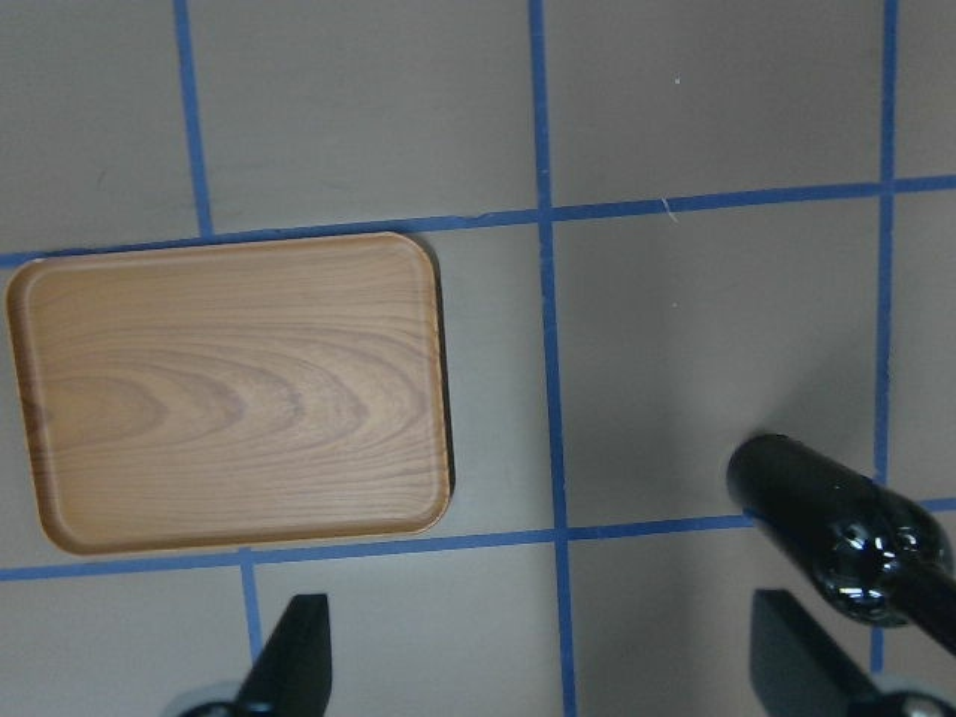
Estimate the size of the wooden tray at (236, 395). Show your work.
Actual span ≈ 31.3 cm
Opposite edges: (24, 410), (442, 379)
Apparent span = √((442 − 24)² + (410 − 379)²) = 419 px
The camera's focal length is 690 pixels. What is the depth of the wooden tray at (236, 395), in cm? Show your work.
Depth = focal length × actual span / apparent span = 690 × 31.3 / 419 = 51.5 cm
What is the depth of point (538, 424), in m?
0.518
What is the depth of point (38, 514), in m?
0.524
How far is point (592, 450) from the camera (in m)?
0.520
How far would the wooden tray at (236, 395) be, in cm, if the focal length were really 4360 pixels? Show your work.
Depth = focal length × actual span / apparent span = 4360 × 31.3 / 419 = 325.7 cm
